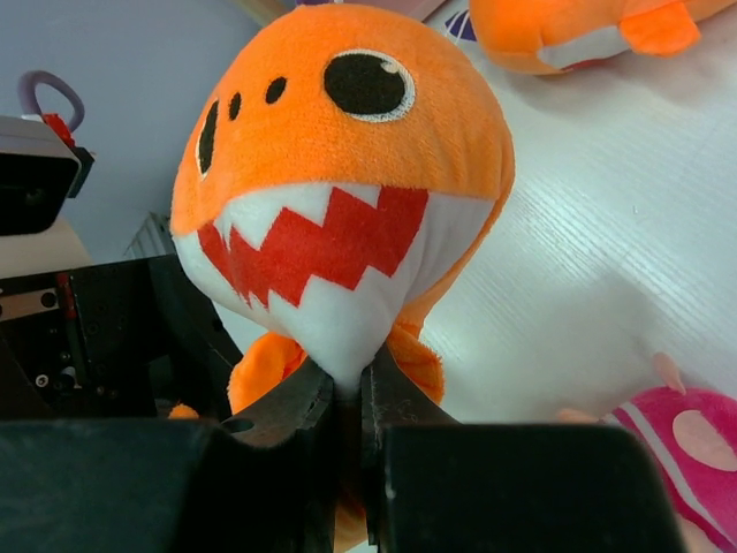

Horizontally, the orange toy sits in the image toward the right.
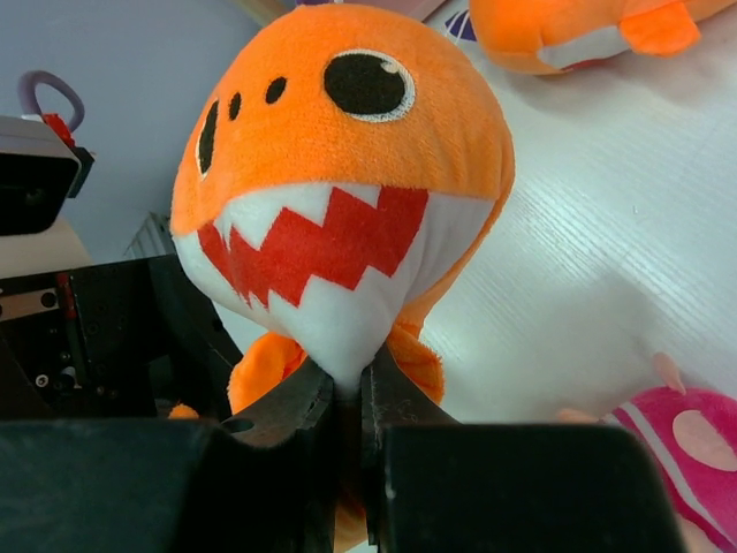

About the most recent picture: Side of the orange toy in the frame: right.
